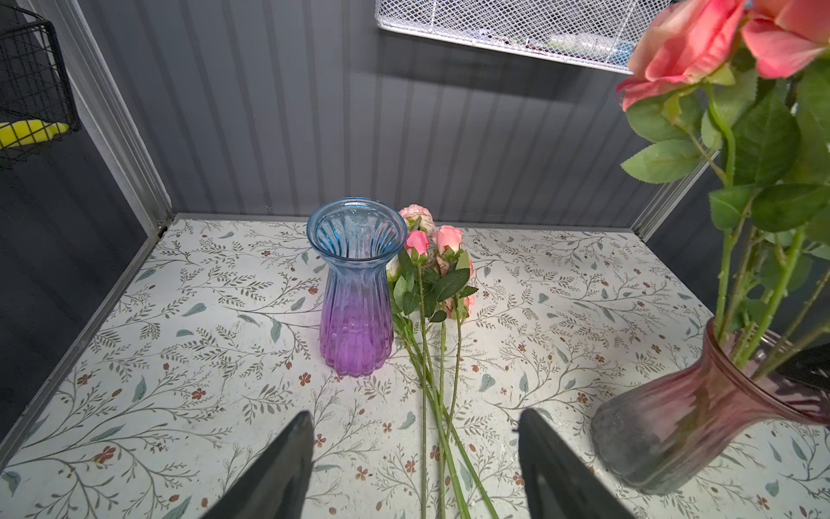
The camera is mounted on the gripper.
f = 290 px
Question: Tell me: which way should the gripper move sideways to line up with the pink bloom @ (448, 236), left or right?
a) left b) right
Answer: b

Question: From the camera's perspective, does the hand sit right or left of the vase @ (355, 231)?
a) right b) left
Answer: a

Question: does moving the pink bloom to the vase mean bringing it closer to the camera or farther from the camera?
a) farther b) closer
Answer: b

